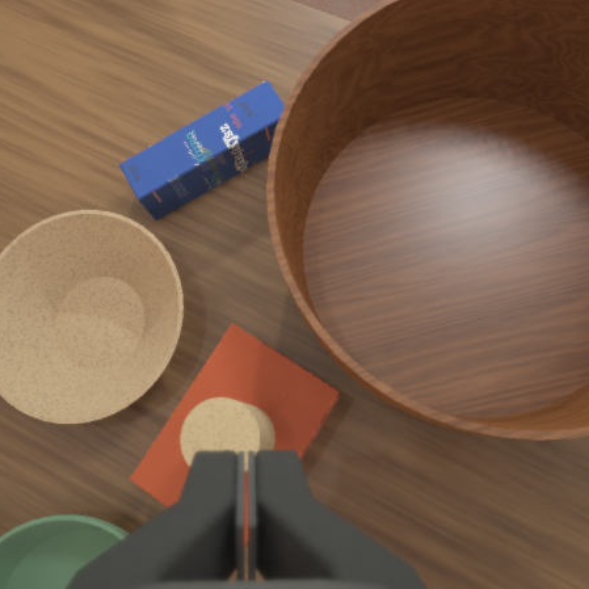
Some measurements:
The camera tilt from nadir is 13°.
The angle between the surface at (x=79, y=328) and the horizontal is 0°.
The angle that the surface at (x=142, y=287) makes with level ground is 46°.
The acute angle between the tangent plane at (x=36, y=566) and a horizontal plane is 0°.
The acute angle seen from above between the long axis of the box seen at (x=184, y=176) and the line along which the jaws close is 29°.
